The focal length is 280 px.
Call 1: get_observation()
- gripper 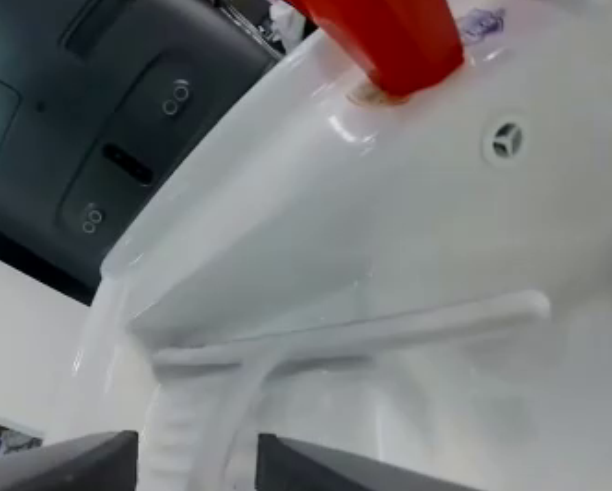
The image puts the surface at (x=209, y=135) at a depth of 20.3 cm.
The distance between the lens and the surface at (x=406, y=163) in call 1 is 14.0 cm.
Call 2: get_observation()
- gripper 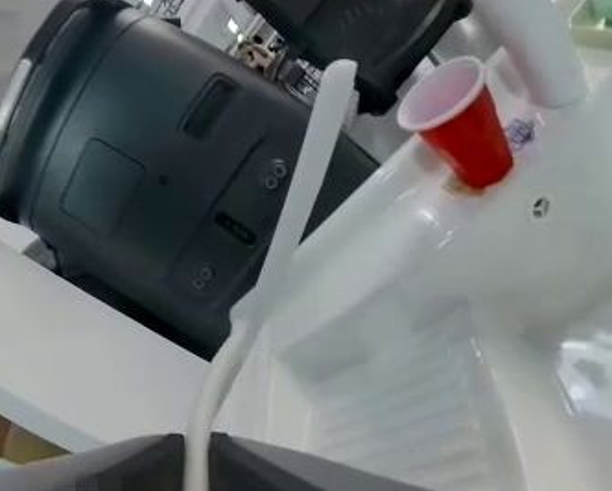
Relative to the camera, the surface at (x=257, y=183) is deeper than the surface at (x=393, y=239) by 22.3 cm.
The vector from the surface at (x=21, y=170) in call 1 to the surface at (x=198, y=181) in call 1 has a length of 35.3 cm.
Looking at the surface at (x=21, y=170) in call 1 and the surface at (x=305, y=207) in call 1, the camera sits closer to the surface at (x=305, y=207) in call 1.
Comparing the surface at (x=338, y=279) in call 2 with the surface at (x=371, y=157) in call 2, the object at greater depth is the surface at (x=371, y=157) in call 2.
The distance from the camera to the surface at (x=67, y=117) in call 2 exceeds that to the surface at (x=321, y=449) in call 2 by 13.3 cm.
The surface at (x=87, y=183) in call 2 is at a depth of 39.9 cm.
